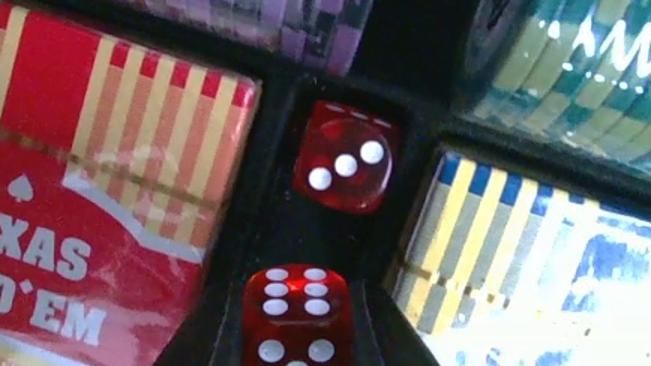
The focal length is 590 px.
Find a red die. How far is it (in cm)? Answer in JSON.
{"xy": [297, 317], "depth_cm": 8.1}
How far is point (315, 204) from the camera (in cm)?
10.8
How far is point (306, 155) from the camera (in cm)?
10.0
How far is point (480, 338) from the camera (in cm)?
9.5
